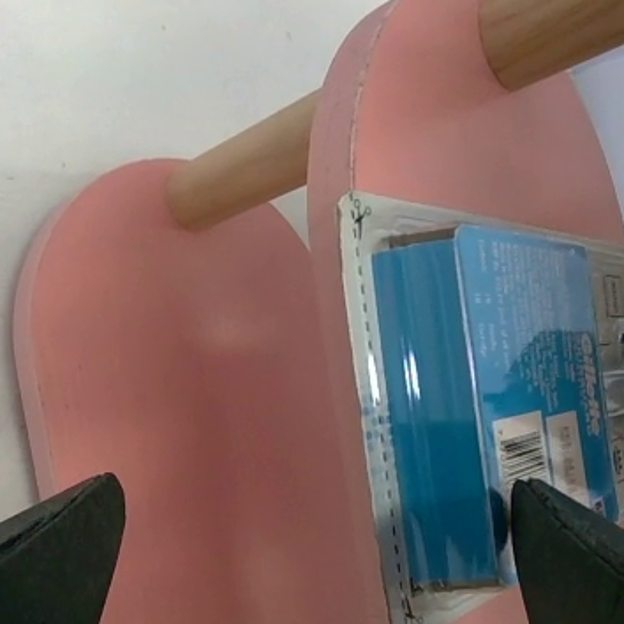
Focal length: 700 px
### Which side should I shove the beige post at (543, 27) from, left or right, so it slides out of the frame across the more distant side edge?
right

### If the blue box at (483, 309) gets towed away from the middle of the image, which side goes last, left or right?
left

